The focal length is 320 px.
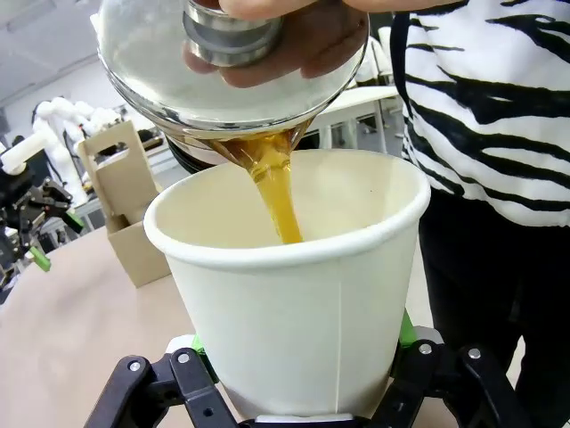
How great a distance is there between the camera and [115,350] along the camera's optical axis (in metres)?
0.318

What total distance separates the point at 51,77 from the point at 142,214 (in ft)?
21.402

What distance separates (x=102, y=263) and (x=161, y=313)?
0.272 m

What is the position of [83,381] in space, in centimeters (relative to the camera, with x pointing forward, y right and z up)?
(27.9, -22.5, -17.9)

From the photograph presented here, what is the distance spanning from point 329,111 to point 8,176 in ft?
4.692

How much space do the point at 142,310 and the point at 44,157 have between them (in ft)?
9.347

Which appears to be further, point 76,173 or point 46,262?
point 76,173

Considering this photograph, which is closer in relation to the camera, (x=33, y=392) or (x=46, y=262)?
(x=33, y=392)

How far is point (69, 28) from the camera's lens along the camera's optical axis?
321.6 centimetres

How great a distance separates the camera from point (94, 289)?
46.7 centimetres

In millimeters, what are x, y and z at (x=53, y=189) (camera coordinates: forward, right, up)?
(422, -369, 49)

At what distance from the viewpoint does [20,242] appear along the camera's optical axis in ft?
1.099

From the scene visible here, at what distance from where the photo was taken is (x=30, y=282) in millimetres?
573

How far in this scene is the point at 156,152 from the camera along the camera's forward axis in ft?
6.014

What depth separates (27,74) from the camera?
12.454ft

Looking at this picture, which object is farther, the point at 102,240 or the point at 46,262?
the point at 102,240

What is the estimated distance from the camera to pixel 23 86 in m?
4.152

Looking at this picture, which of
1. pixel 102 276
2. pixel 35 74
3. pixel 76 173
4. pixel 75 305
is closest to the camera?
pixel 75 305

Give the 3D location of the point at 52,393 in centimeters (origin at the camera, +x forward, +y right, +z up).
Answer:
(26.4, -26.8, -19.9)

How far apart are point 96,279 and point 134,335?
0.228m

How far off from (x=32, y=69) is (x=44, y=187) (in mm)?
5610

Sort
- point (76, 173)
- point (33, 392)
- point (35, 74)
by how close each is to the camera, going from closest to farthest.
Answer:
point (33, 392)
point (76, 173)
point (35, 74)

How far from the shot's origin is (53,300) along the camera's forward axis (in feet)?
1.536
